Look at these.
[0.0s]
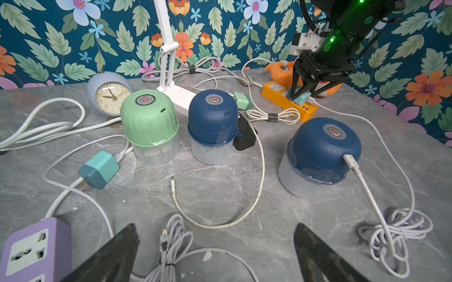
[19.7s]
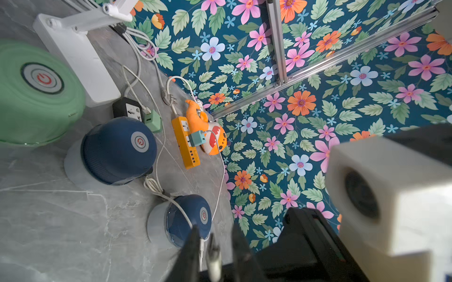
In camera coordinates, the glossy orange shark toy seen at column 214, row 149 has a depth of 61.3 cm.
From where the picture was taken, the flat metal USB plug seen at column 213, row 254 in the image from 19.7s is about 9.1 cm away.
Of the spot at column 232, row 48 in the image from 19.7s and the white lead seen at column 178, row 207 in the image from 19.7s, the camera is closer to the white lead seen at column 178, row 207 in the image from 19.7s.
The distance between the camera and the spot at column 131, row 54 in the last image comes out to 43.4 cm.
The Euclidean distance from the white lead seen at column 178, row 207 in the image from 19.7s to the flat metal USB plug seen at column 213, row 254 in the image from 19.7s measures 21.4 cm.
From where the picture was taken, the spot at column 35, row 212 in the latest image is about 19.2 cm away.
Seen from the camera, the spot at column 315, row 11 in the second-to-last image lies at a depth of 58.3 cm.
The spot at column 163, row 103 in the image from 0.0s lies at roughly 24.3 cm from the camera.
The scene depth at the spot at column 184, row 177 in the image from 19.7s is 47.8 cm.
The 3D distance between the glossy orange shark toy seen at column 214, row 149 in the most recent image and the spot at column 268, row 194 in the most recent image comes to 33.8 cm.
